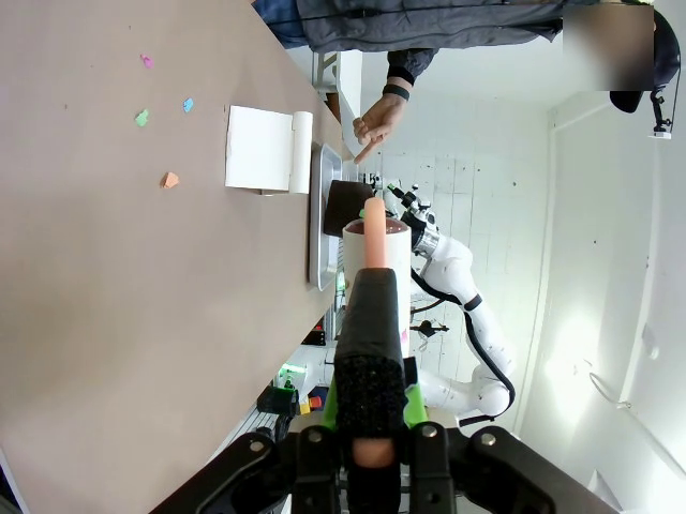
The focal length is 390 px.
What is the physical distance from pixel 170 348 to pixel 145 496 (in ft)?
0.50

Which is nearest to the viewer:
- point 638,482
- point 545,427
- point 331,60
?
point 331,60

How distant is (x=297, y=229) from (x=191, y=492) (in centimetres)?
73.2

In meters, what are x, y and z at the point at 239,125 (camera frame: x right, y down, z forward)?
(-0.126, -0.168, 0.447)

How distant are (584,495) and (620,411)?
2827mm

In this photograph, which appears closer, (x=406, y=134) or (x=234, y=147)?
(x=234, y=147)

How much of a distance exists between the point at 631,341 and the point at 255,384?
2532mm

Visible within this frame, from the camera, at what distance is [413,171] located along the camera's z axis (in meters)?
3.87

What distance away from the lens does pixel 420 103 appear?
3.77m

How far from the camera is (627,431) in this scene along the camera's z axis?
187.4cm

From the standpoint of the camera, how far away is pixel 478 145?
369.1 centimetres

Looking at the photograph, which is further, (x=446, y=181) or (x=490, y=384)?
(x=446, y=181)

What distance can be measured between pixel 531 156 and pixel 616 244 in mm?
1580

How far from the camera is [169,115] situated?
0.32 m

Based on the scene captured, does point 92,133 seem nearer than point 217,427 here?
Yes

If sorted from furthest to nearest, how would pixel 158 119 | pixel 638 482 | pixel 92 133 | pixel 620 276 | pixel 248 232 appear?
1. pixel 620 276
2. pixel 638 482
3. pixel 248 232
4. pixel 158 119
5. pixel 92 133

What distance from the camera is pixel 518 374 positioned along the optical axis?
3797 mm

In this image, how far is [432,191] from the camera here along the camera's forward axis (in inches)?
151.41

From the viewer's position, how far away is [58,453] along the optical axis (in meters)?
0.19

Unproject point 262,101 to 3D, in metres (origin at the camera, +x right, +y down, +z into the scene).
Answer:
(-0.121, -0.242, 0.541)

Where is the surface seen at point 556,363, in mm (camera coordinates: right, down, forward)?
(1985, 934, 3149)

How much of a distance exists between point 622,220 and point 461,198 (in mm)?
1756

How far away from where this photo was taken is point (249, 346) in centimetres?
56.3
